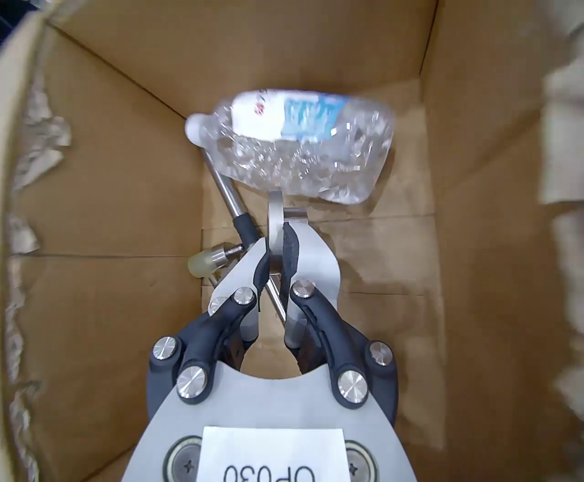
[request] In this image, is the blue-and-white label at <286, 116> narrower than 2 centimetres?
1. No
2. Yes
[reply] 1.
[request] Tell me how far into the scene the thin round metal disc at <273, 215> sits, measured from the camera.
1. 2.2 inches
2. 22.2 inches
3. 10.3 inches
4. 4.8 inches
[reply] 4.
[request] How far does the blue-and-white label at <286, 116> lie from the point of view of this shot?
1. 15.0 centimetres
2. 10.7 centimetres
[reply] 1.
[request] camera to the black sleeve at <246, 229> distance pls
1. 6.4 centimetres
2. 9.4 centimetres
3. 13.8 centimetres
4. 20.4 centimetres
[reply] 4.
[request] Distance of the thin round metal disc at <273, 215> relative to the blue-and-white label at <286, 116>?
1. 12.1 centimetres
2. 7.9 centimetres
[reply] 2.
